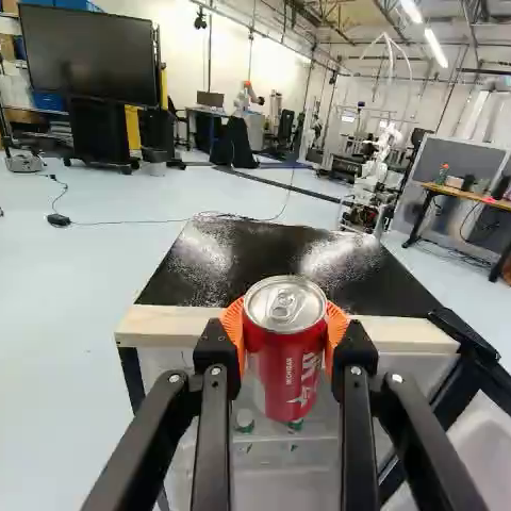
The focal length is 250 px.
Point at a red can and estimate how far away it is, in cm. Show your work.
Position in the image: (285, 306)
Edge pixels: (284, 276), (284, 421)
Size in the image = 421 - 276 = 145 px
Real size ≈ 11.3 cm
Distance = focal length * real size / size in the image = 250 * 11.3 / 145 = 19.5 cm
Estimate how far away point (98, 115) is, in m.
3.345
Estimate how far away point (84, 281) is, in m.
1.536
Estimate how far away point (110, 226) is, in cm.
223.3
